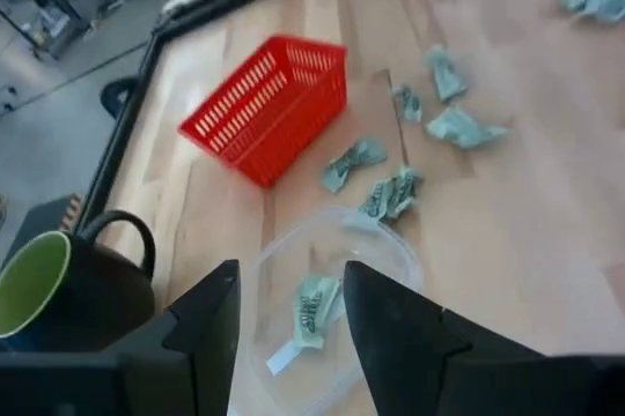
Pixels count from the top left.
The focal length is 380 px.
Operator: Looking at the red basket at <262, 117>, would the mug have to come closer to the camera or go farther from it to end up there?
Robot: farther
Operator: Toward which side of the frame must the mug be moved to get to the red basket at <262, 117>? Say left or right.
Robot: right
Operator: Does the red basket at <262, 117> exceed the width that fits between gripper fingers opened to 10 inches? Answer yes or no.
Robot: no
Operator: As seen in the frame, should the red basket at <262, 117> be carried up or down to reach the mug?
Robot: down
